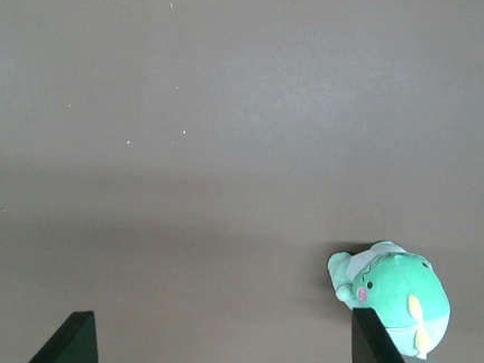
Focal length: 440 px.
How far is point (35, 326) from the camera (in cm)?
64.2
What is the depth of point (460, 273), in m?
0.651
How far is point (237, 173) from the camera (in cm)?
63.2
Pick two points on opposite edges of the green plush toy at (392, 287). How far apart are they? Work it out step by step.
Real size: about 14.6 cm
Edge pixels: (355, 255), (444, 332)
Size in pixels = sqrt((444 - 355)^2 + (332 - 255)^2) = 118 px
